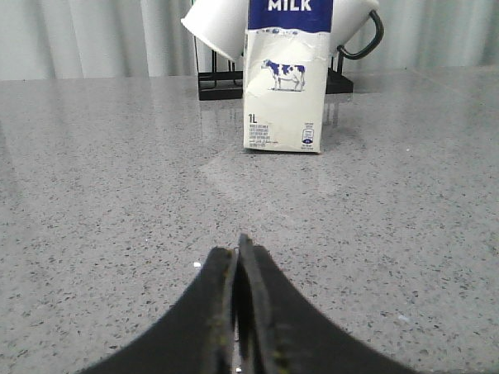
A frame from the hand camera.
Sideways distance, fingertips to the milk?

48 millimeters to the right

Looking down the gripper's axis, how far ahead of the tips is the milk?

~265 millimeters

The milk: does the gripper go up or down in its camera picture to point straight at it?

up

